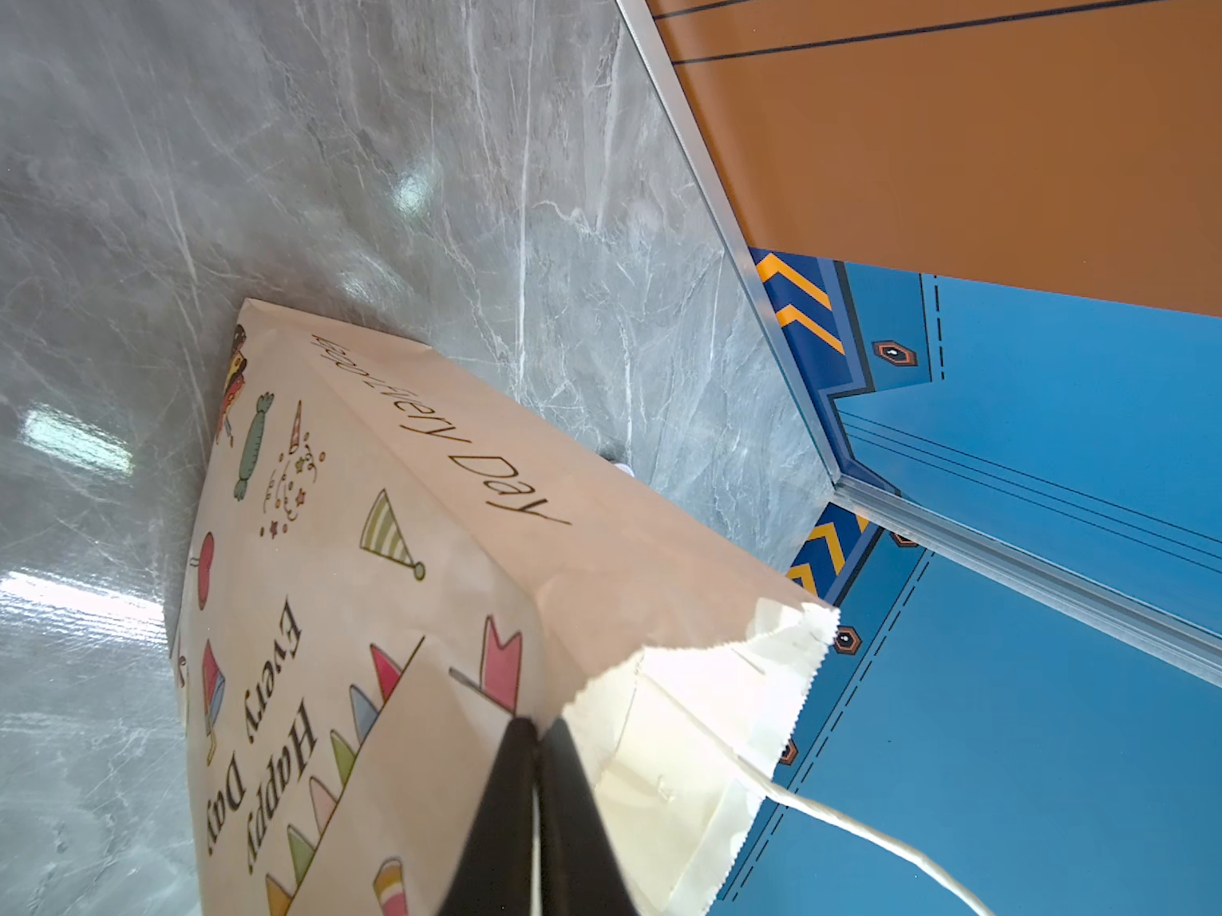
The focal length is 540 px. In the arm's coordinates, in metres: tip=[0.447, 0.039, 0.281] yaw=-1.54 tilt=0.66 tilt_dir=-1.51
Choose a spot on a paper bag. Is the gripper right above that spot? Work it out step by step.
Paper bag: at (437, 575)
Spot straight below the gripper: (247, 381)
Error right in the picture ≈ -0.002 m
Error up in the picture ≈ 0.014 m (measured parallel to the ground, though from here the point appears below the landing spot)
Picture right, in the arm's axes = (cos(yaw), sin(yaw)) = (cos(-1.54), sin(-1.54)) = (0.031, -1.000)
Picture up, in the arm's axes = (-sin(yaw), cos(yaw)) = (1.000, 0.031)
Move = error right * picture right + error up * picture up = -0.002 * (0.031, -1.000) + 0.014 * (1.000, 0.031) = (0.014, 0.002) m
Goal = tip + move = (0.447, 0.039) + (0.014, 0.002) = (0.461, 0.041) m
Length of the move = sqrt(0.014^2 + 0.002^2) = 0.014 m
Lined up (within 0.02 m)? 0.014 < 0.02, so yes
